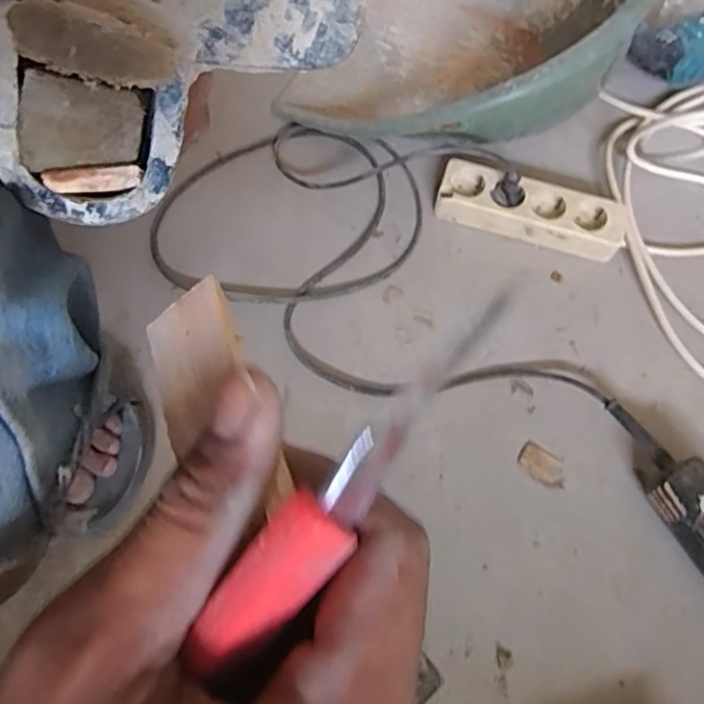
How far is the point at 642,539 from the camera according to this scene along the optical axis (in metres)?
0.51

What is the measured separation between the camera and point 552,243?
0.64 m

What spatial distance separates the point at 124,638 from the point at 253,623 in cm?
2.2

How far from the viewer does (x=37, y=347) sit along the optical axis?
0.528ft

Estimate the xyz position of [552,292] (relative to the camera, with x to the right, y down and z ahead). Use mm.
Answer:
(214, -64, 629)

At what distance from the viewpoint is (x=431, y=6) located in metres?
0.82

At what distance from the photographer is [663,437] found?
56.5 cm

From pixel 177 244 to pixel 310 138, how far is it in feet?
0.68

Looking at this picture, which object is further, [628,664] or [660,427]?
[660,427]

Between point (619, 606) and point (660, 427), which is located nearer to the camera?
point (619, 606)

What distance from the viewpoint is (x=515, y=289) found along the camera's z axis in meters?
0.63

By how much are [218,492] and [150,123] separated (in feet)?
0.41

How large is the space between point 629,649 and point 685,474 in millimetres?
145

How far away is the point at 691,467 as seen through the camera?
0.49 metres

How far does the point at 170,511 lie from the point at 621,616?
1.592ft

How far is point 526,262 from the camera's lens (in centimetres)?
64.4

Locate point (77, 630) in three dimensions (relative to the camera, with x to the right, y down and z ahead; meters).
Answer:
(-0.047, 0.047, 0.105)

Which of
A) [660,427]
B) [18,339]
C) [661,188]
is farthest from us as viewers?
[661,188]

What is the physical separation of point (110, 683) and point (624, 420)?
522 millimetres

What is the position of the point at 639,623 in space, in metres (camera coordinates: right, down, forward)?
(0.231, 0.217, 0.485)

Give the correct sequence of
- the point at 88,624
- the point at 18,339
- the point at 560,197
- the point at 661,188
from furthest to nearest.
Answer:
the point at 661,188, the point at 560,197, the point at 18,339, the point at 88,624

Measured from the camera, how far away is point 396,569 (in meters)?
0.12

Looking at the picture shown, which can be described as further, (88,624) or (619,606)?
(619,606)
